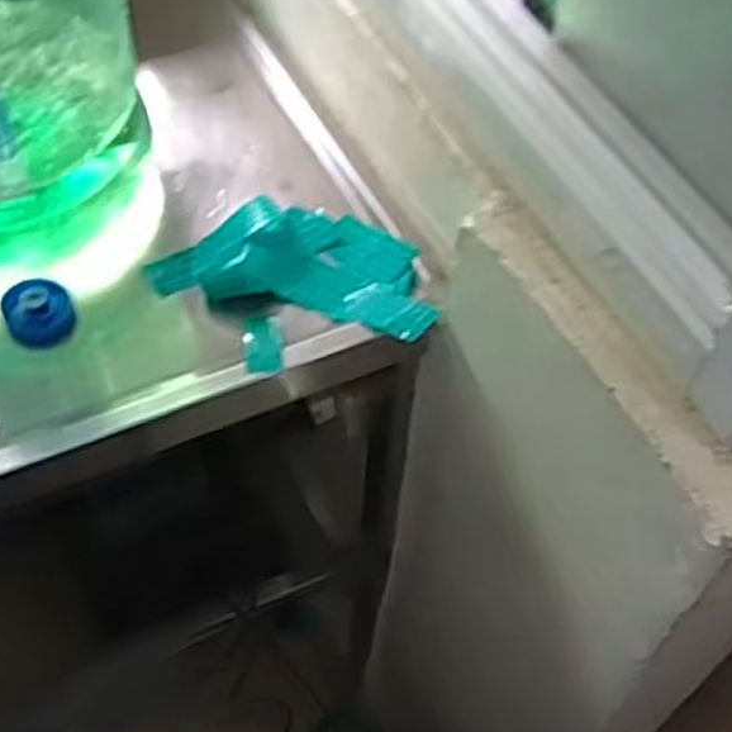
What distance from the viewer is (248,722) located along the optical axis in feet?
4.437

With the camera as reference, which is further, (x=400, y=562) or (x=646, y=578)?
(x=400, y=562)

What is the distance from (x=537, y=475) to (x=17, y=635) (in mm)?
779

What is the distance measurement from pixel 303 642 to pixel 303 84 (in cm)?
75.9

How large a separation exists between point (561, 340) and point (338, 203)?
0.284 metres

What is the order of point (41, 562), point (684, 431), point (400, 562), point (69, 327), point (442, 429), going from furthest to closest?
point (41, 562) > point (400, 562) > point (442, 429) > point (69, 327) > point (684, 431)

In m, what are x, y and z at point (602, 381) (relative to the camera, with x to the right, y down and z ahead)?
(0.143, 0.012, 0.610)

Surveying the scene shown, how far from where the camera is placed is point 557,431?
66.5 cm

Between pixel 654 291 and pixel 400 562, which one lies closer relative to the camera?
pixel 654 291

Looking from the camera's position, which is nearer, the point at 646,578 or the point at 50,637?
the point at 646,578

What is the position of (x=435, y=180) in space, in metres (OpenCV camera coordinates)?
(0.051, -0.136, 0.773)

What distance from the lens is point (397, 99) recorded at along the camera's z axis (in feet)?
2.603

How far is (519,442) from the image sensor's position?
0.720 metres

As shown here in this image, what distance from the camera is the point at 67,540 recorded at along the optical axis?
121.7cm

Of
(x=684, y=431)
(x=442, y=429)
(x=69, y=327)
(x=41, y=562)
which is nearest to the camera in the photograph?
(x=684, y=431)

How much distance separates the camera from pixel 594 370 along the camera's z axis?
616 mm

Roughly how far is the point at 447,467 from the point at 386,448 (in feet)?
0.284

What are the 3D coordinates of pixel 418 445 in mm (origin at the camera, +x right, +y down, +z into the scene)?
(48, 76, 905)

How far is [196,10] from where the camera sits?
1.110 m

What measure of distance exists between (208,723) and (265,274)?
814mm

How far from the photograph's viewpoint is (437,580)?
1.005m

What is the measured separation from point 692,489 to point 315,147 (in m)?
0.471

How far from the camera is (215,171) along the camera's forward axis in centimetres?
87.1
